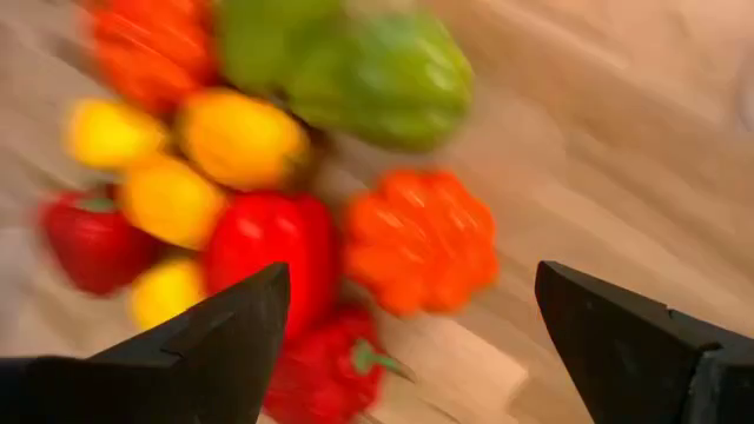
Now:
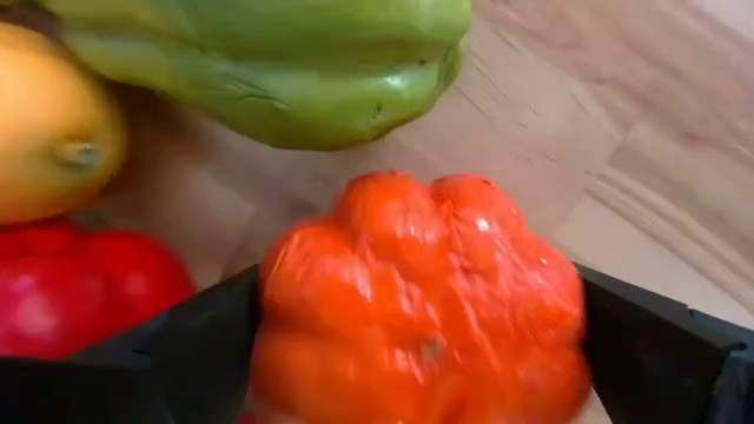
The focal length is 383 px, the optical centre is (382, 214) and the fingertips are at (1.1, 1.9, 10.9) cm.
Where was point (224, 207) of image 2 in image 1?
[350, 185]
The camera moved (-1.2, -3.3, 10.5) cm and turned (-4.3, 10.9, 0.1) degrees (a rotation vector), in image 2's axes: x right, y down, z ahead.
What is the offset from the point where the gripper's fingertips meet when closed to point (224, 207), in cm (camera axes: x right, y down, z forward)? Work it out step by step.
Same point in image 1: (350, 185)
Lens distortion: small
With the camera's turn undone = (350, 185) rotated by (4.3, -10.9, -0.1) degrees = (274, 154)
Parallax in y = 154 − 207 = -53 px
Pixels from centre = 154 − 214 = -60 px
Depth = (focal length × move down − pixels from centre × move ahead) ÷ parallax = (383 × (-3.3) − (-60) × 10.5) ÷ (-53) = (-1263.9 − (-630)) ÷ (-53) = -633.9 ÷ (-53) = 12.0 cm
Right of the camera = (x − centre x) × depth ÷ focal length = (224 − 382) × 12.0 ÷ 383 = -5.0 cm
Down from the camera = (y − centre y) × depth ÷ focal length = (207 − 214) × 12.0 ÷ 383 = -0.2 cm
From the fingertips = (right, down, depth) − fingertips = (-5.0, -0.2, 12.0) − (1.1, 1.9, 10.9) = (-6.1, -2.1, 1.1) cm
Would closing now pinch that exact spot? no
